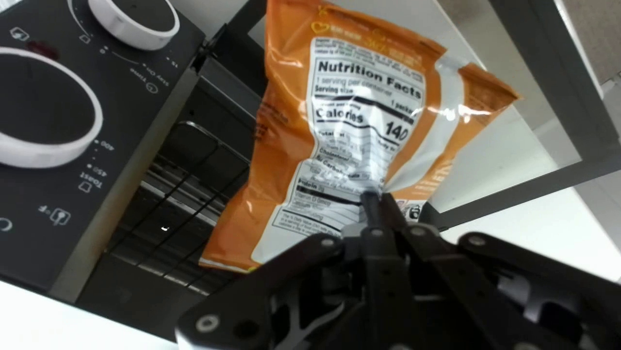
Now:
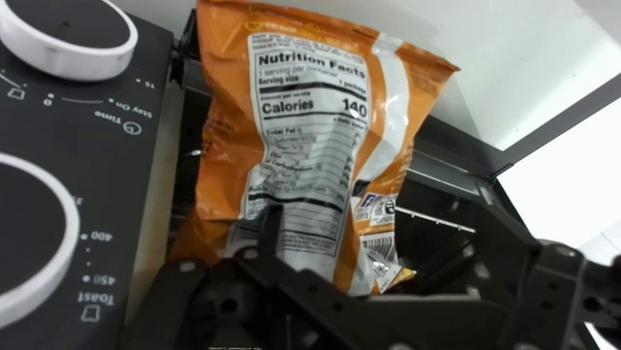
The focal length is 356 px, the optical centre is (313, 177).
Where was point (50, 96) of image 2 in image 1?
[105, 48]
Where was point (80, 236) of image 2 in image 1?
[95, 139]
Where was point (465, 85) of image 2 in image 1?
hidden
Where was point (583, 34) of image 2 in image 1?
[509, 136]
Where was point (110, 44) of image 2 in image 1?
[158, 28]
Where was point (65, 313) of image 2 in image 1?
[70, 179]
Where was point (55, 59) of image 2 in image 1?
[118, 26]
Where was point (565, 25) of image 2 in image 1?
[496, 125]
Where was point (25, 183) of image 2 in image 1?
[78, 91]
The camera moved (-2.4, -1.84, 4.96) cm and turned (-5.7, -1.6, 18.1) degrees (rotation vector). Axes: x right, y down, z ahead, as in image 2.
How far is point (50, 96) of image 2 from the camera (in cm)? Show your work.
Same point in image 1: (105, 48)
Lens distortion: small
Corrected for the turn = (105, 48) rotated by (5.7, 1.6, -18.1) degrees = (76, 82)
Parallax in x = 76 - 50 = 26 px
Pixels from centre = 76 - 313 = -237 px
Depth = (focal length · move right - pixels from centre · move ahead) / parallax = (356 · (-2.4) - (-237) · 4.96) / 26 = (-854.4 - (-1175.52)) / 26 = 321.12 / 26 = 12.4 cm
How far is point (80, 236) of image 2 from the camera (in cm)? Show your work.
Same point in image 1: (95, 139)
Lens distortion: small
Corrected for the turn = (95, 139) rotated by (5.7, 1.6, -18.1) degrees = (101, 172)
Parallax in y = 172 - 236 = -64 px
Pixels from centre = 172 - 177 = -5 px
Depth = (focal length · move down - pixels from centre · move ahead) / parallax = (356 · (-1.84) - (-5) · 4.96) / (-64) = (-655.04 - (-24.8)) / (-64) = -630.24 / (-64) = 9.8 cm
